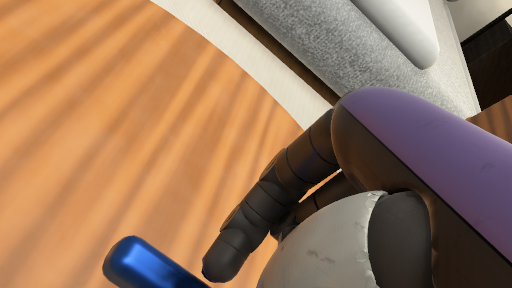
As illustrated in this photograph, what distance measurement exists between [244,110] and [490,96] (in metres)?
2.793

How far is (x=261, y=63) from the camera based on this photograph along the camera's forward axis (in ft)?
5.208

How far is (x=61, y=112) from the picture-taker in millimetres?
428

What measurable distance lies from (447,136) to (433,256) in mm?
41

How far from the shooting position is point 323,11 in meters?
1.495

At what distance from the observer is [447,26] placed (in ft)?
7.829

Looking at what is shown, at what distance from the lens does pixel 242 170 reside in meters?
0.560

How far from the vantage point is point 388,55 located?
1582mm

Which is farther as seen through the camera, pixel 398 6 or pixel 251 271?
pixel 398 6

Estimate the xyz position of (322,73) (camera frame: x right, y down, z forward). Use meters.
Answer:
(0.257, -0.272, 1.662)

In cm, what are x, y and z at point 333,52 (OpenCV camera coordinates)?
(28.4, -33.5, 157.7)

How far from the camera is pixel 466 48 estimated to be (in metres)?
2.918

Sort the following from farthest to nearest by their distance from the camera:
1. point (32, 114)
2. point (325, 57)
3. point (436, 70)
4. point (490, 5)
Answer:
point (490, 5) > point (436, 70) > point (325, 57) > point (32, 114)

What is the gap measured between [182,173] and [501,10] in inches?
133.35

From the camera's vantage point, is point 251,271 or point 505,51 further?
point 505,51

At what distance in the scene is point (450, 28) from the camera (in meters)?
2.463

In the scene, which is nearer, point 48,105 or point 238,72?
point 48,105

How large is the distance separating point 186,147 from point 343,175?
30.0cm

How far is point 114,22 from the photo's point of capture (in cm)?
54.3

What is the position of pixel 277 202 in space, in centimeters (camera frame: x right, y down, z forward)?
(1.4, 3.7, 27.4)

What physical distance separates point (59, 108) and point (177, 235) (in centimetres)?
17.4

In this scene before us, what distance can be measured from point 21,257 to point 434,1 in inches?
104.68

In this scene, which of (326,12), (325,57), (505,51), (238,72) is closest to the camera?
(238,72)
